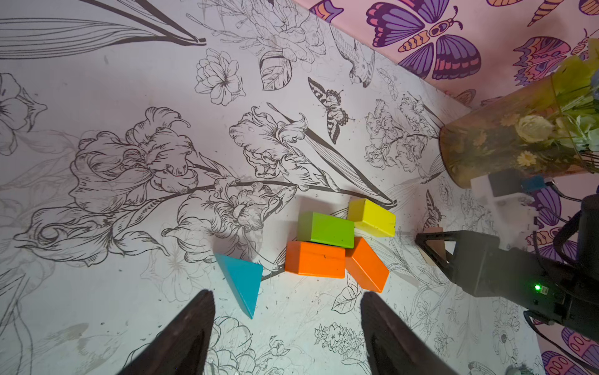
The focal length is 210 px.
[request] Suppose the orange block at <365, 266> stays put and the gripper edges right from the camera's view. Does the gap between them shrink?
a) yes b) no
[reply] a
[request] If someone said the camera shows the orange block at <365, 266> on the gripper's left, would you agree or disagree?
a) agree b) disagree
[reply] b
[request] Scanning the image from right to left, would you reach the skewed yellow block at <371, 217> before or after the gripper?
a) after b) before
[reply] b
